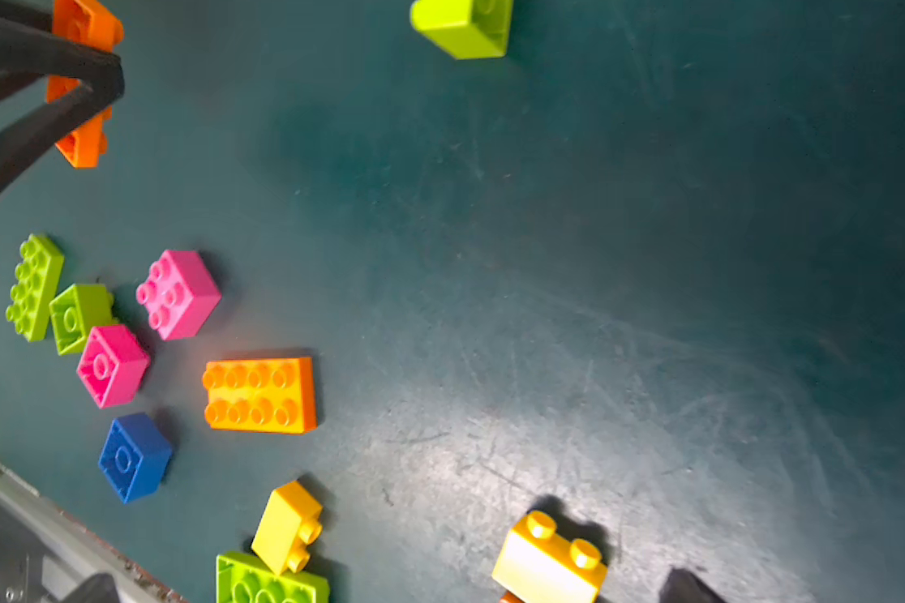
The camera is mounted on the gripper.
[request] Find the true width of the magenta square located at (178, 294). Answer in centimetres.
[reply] 4.0 centimeters
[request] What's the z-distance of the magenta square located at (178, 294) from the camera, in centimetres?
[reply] 27.8 centimeters
